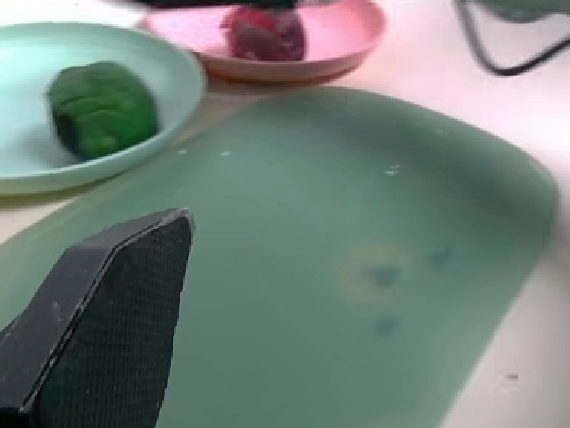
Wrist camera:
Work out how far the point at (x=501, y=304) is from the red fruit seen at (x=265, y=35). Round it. 10 inches
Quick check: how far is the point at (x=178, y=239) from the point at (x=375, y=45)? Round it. 15 inches
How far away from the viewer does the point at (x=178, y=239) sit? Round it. 4 inches
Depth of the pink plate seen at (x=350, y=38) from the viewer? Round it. 19 inches
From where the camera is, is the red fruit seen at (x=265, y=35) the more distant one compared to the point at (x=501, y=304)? yes
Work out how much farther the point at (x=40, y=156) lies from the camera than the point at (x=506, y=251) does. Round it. 2 inches
